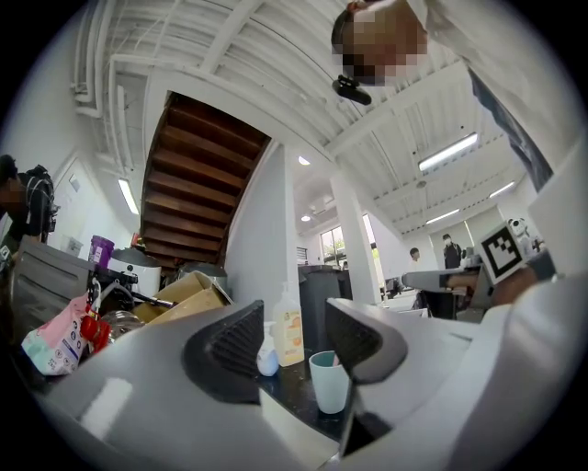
> what is distance of the point at [294, 355] to the camera
Answer in a sentence.
The camera is 1.3 feet from the point at [294, 355].
> what is distance of the point at [306, 329] to the camera
Answer in a sentence.
The camera is 3.1 feet from the point at [306, 329].
> what is distance of the point at [248, 267] to the camera
Answer in a sentence.
The camera is 4.5 feet from the point at [248, 267].
> what is distance of the point at [309, 135] to the camera
Answer in a sentence.
The camera is 4.4 feet from the point at [309, 135].
> what is distance of the point at [371, 176] to the camera
Answer in a sentence.
The camera is 7.1 feet from the point at [371, 176].
